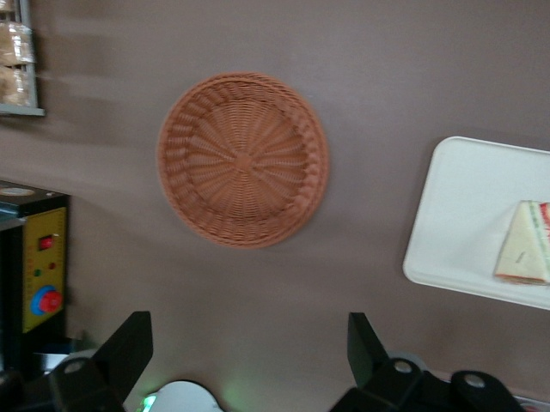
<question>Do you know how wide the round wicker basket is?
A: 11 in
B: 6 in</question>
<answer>A</answer>
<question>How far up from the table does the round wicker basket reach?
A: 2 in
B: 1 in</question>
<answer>A</answer>
